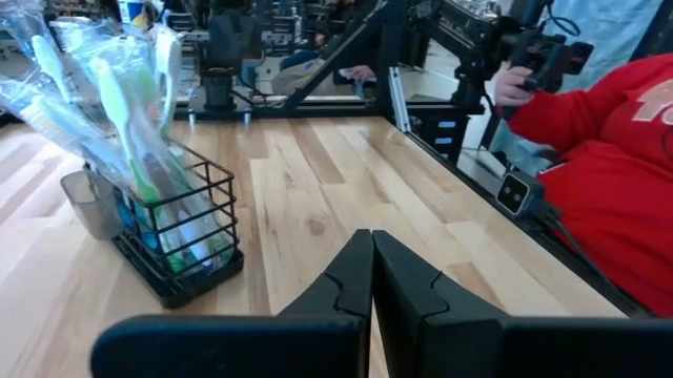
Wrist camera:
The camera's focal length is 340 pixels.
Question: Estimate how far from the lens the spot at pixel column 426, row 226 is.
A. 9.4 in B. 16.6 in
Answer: B. 16.6 in

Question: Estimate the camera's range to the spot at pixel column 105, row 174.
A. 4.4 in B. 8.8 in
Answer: B. 8.8 in

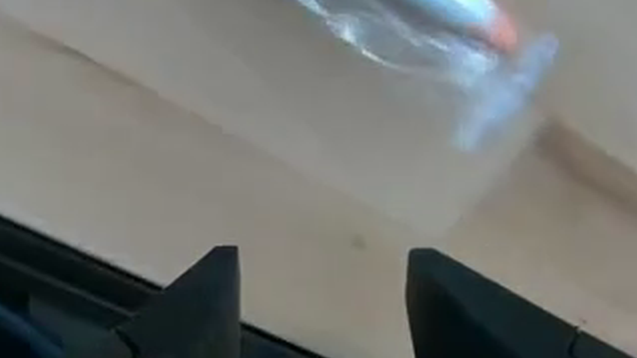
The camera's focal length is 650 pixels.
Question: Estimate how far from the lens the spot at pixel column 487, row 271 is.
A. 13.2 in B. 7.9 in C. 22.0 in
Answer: B. 7.9 in

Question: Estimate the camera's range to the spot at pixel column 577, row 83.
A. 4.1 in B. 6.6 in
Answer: B. 6.6 in

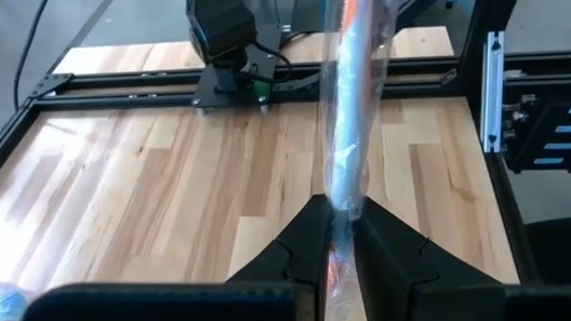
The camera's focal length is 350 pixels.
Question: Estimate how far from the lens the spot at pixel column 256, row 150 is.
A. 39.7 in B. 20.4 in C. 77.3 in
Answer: B. 20.4 in

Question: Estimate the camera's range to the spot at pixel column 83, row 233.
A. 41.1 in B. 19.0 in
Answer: B. 19.0 in

